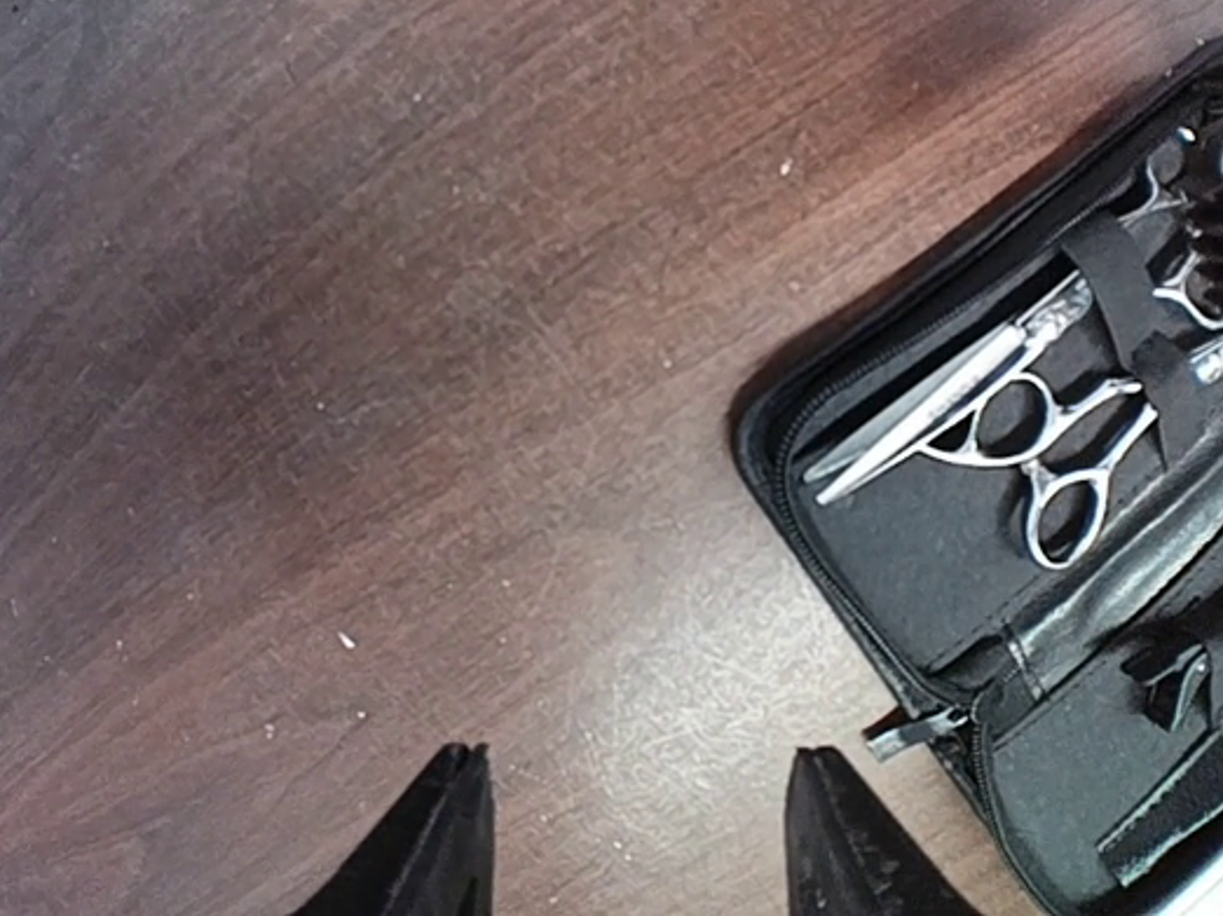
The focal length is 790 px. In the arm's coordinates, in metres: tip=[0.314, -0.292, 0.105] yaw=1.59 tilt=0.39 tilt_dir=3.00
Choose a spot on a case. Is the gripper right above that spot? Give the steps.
Case: at (1118, 703)
Spot straight below the gripper: (613, 579)
Offset right in the picture ≈ 0.147 m
Offset up in the picture ≈ -0.046 m
Picture right, in the arm's axes = (cos(yaw), sin(yaw)) = (cos(1.59), sin(1.59)) = (-0.019, 1.000)
Picture up, in the arm's axes = (-sin(yaw), cos(yaw)) = (-1.000, -0.019)
Move = offset right × picture right + offset up × picture up = 0.147 × (-0.019, 1.000) + (-0.046) × (-1.000, -0.019) = (0.043, 0.148) m
Target = tip + move = (0.314, -0.292) + (0.043, 0.148) = (0.357, -0.144) m
Distance to move = √(0.043² + 0.148²) = 0.154 m
Lined up (within 0.02 m)? 0.154 ≥ 0.02, so no
